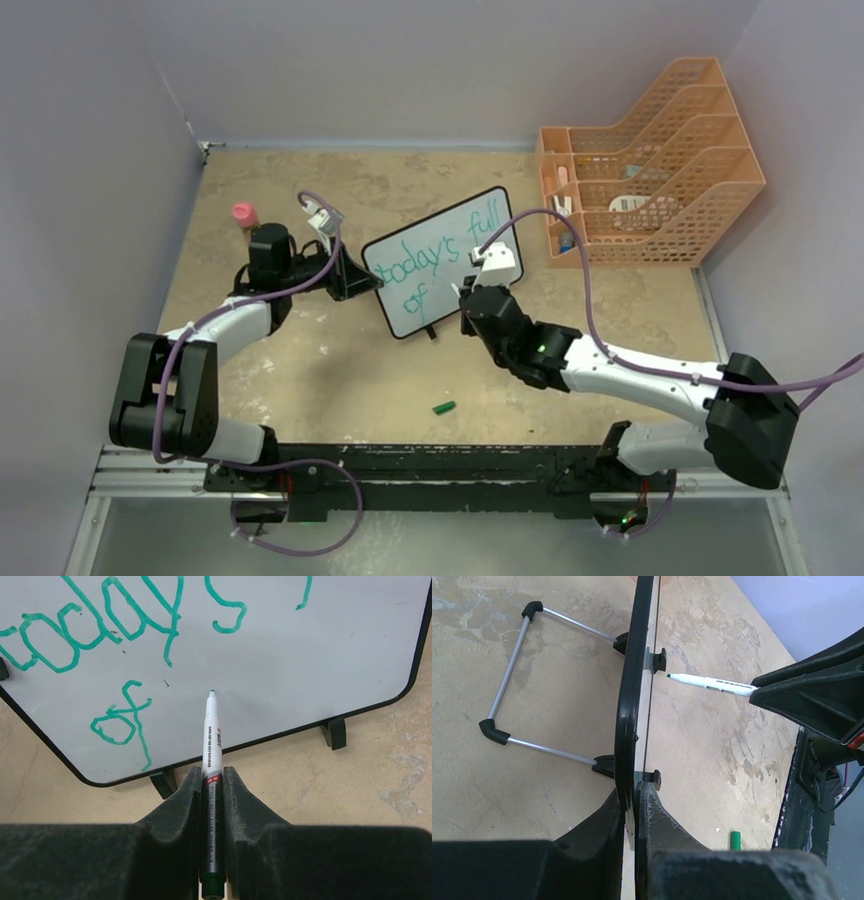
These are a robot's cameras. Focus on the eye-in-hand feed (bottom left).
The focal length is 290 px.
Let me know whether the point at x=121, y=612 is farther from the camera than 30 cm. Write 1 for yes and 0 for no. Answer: 0
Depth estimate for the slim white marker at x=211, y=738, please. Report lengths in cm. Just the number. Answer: 16.2
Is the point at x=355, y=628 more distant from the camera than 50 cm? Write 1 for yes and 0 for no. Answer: 0
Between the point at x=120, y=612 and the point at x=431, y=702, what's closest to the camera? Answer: point at x=120, y=612
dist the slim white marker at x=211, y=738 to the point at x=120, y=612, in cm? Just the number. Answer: 9.3
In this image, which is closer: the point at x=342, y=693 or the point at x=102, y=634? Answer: point at x=102, y=634
